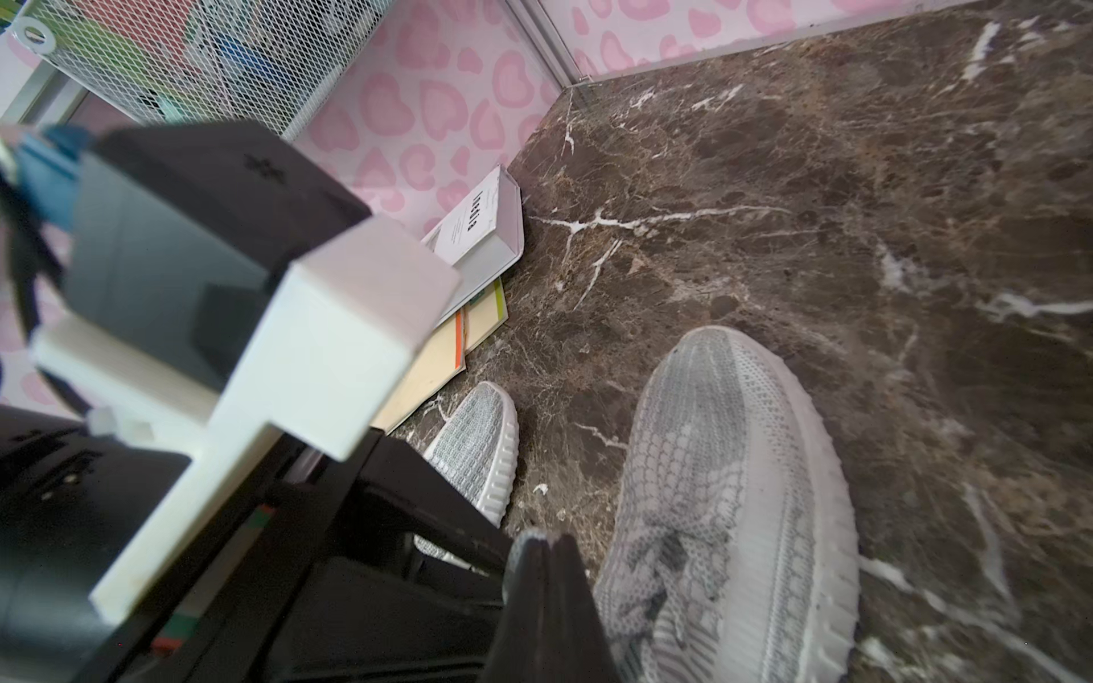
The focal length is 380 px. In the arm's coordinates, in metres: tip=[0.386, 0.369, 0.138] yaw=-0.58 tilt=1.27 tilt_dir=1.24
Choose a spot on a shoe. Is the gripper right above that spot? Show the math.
Shoe: at (726, 587)
Going straight down, the gripper lands at: (658, 603)
Error right in the picture ≈ 0.020 m
Error up in the picture ≈ 0.005 m
Picture right, in the arm's axes = (cos(yaw), sin(yaw)) = (cos(-0.58), sin(-0.58)) = (0.836, -0.548)
Picture up, in the arm's axes = (-sin(yaw), cos(yaw)) = (0.548, 0.836)
Move = error right × picture right + error up × picture up = 0.020 × (0.836, -0.548) + 0.005 × (0.548, 0.836) = (0.019, -0.007) m
New position = tip + move = (0.386, 0.369) + (0.019, -0.007) = (0.405, 0.362) m
Distance to move = √(0.019² + (-0.007)²) = 0.02025 m
Lined up (within 0.02 m)? 0.02025 ≥ 0.02, so no
